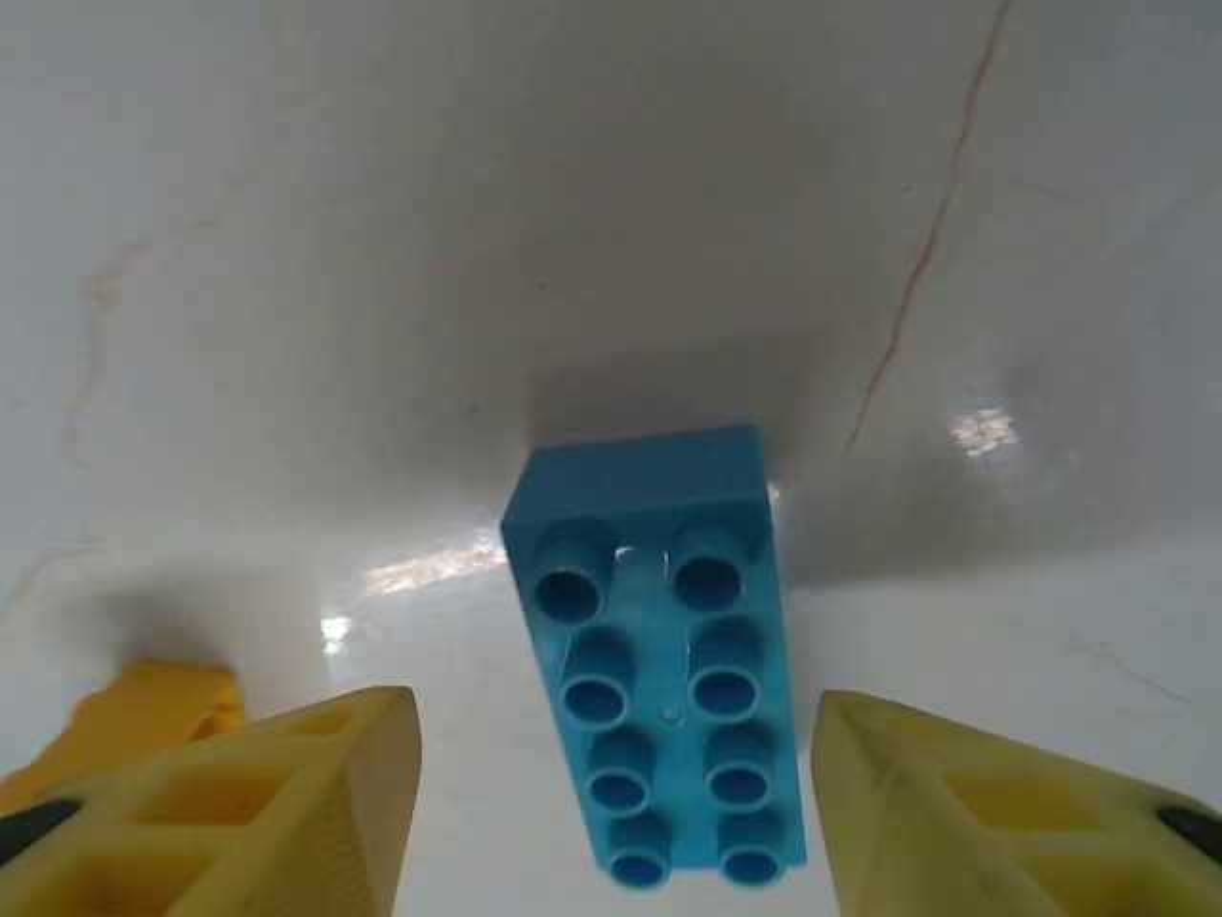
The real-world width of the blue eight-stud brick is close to 1.2 inches.
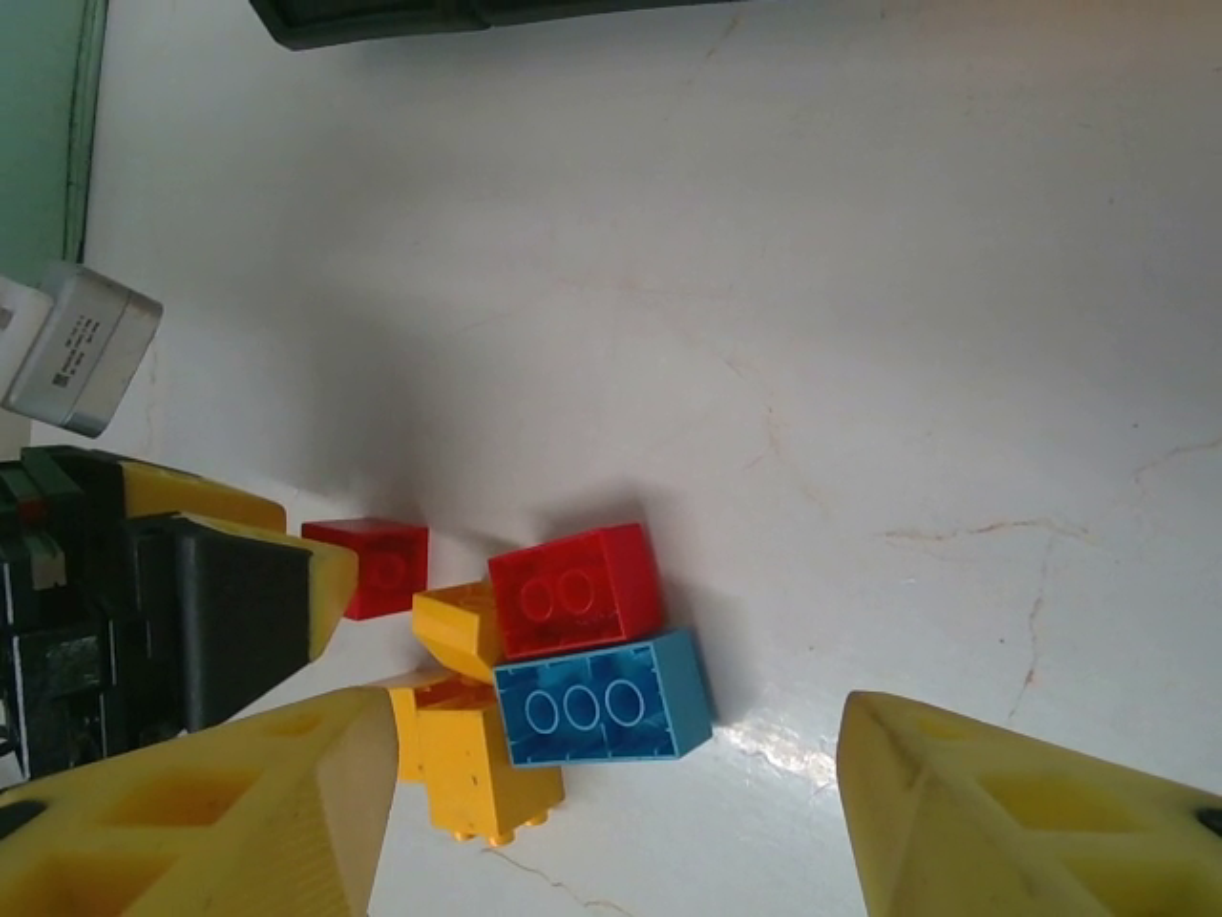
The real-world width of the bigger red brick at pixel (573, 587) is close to 1.3 inches.
